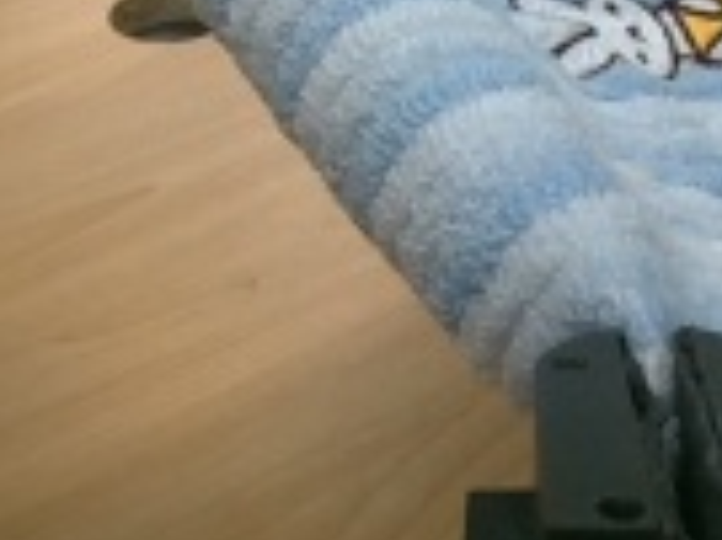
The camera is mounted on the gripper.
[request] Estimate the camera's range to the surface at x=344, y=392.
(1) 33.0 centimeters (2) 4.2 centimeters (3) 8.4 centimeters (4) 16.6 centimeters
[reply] 1
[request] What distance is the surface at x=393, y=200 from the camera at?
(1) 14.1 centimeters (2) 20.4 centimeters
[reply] 1
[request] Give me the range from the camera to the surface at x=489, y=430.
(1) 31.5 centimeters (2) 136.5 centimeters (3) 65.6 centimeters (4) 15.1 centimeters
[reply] 1
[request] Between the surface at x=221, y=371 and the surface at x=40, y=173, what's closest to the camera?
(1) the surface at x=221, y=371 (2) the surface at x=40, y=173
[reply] 1
